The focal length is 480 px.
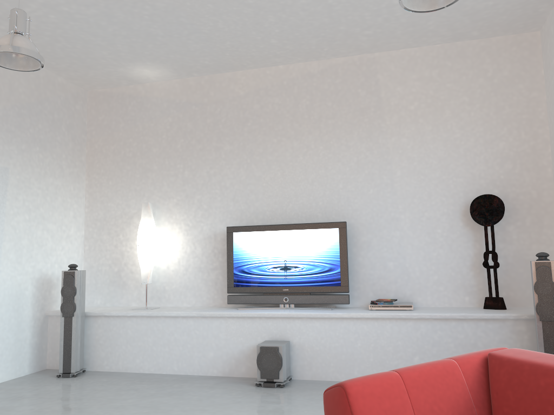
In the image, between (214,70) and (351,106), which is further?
(214,70)

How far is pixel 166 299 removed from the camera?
5.83m

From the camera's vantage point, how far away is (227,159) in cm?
581

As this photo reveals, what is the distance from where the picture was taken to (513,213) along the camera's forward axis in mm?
4914

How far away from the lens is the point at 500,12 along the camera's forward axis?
4625mm

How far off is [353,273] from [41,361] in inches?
143

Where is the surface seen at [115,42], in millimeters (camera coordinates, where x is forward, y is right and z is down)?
(5071, -1707, -1747)

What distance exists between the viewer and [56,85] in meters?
5.87

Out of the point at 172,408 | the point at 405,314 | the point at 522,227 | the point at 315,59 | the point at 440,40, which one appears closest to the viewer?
the point at 172,408

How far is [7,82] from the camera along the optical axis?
5138 millimetres

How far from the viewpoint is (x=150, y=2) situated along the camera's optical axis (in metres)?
4.33

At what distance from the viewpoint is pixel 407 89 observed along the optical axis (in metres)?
5.33

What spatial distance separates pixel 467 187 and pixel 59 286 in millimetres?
4801

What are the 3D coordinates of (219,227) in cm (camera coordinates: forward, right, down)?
(574, -68, 24)

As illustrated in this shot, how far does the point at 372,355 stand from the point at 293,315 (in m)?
0.84

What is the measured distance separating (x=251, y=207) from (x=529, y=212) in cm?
298

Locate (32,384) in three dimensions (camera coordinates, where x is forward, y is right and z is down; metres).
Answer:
(4.76, -2.42, 1.76)

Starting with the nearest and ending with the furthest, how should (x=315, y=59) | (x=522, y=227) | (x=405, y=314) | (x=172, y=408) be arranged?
(x=172, y=408)
(x=405, y=314)
(x=522, y=227)
(x=315, y=59)

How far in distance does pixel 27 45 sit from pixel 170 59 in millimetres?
2094

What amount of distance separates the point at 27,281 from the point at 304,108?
3657 mm

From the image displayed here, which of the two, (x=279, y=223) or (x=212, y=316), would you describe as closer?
(x=212, y=316)

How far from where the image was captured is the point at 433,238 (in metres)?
5.09

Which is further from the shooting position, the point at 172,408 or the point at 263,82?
the point at 263,82
